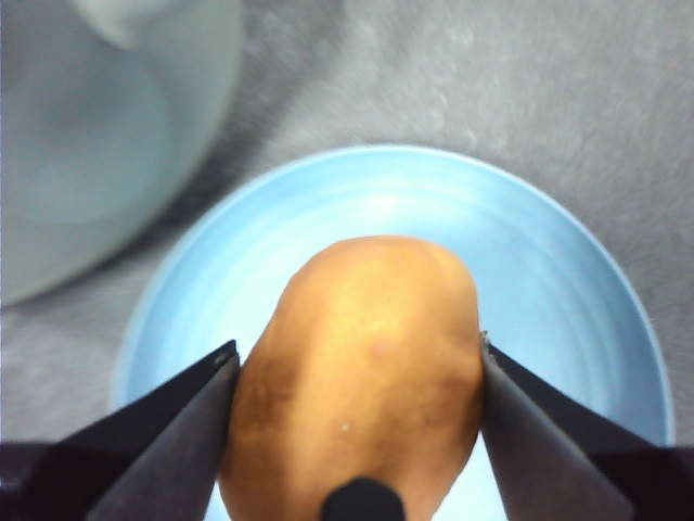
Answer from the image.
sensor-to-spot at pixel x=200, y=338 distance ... 207 mm.
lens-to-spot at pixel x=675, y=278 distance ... 213 mm.
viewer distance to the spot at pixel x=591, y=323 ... 200 mm.
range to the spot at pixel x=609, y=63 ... 242 mm.
